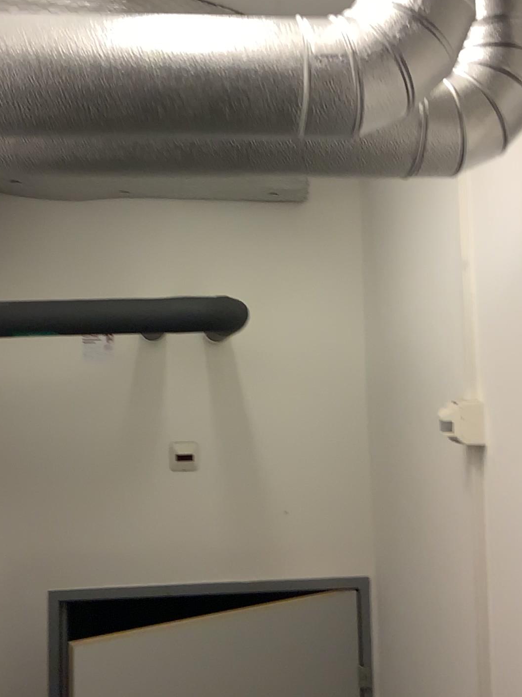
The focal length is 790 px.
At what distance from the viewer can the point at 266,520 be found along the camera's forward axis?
8.37 feet

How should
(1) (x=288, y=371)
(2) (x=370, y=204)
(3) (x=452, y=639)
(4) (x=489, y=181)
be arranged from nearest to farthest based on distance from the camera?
(4) (x=489, y=181) → (3) (x=452, y=639) → (2) (x=370, y=204) → (1) (x=288, y=371)

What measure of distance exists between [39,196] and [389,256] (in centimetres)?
108

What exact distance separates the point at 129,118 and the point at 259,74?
0.16 m

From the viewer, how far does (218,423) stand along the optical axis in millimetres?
2527

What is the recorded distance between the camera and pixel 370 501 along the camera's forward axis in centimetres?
253

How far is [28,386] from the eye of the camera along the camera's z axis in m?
2.42

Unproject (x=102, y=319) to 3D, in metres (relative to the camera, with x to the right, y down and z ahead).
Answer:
(-0.35, -0.06, 1.72)

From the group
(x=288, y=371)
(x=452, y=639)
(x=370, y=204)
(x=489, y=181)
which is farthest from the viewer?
(x=288, y=371)

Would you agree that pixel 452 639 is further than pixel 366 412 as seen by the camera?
No

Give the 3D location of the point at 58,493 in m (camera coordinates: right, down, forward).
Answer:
(-0.62, 0.45, 2.44)

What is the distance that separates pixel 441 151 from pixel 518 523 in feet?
2.38

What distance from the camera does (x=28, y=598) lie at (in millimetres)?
2422

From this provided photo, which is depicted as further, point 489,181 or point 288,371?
point 288,371

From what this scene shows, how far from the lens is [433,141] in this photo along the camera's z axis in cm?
111

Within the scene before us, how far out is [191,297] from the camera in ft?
7.70

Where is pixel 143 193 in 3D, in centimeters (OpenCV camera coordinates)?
(-37, -49, 246)

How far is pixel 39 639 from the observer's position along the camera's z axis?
7.97 ft

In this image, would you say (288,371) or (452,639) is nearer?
(452,639)

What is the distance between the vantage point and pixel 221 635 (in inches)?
91.2

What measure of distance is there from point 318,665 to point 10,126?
2.02m

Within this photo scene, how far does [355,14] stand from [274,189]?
1602mm

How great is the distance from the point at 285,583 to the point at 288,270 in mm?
968
